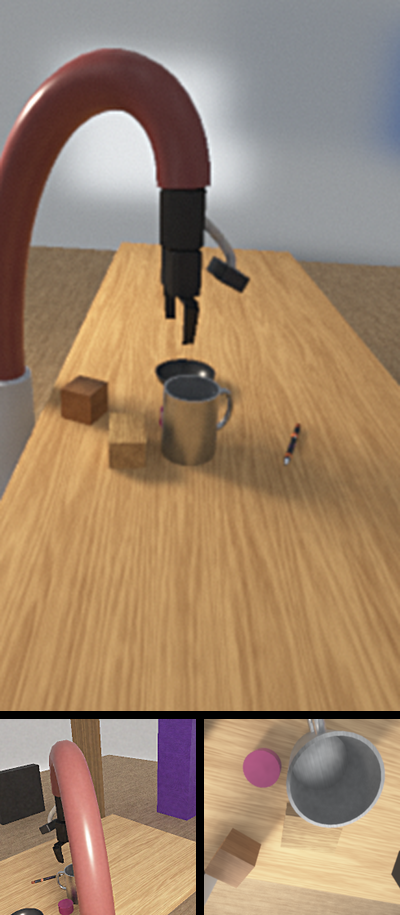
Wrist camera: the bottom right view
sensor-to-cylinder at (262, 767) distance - 21.5cm
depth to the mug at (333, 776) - 24.6cm
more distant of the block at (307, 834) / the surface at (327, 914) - The surface at (327, 914)
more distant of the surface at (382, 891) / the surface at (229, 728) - The surface at (382, 891)
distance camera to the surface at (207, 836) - 28.8cm
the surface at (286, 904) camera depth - 153.7cm
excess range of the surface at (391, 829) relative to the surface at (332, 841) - 4.4cm
